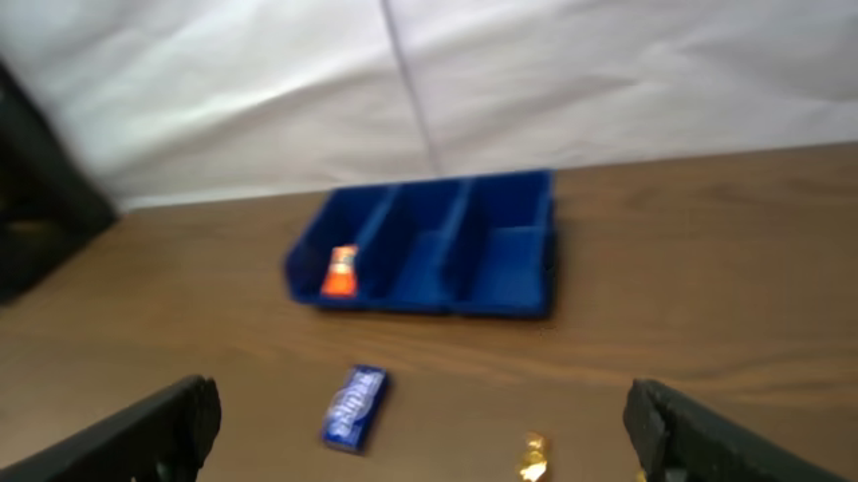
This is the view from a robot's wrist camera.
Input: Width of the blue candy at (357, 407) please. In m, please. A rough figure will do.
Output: The true width of the blue candy at (357, 407) is 0.04 m.
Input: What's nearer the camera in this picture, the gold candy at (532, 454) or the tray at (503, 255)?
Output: Weighing the gold candy at (532, 454) against the tray at (503, 255) for camera distance, the nearer is the gold candy.
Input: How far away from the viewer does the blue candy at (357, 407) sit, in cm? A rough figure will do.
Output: From the lens, the blue candy at (357, 407) is about 39 cm away.
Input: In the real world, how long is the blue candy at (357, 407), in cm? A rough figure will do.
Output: The true length of the blue candy at (357, 407), not its pixel size, is 8 cm.
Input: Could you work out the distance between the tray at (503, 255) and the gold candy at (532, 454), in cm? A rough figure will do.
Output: Measured point to point, the tray at (503, 255) and the gold candy at (532, 454) are 24 cm apart.
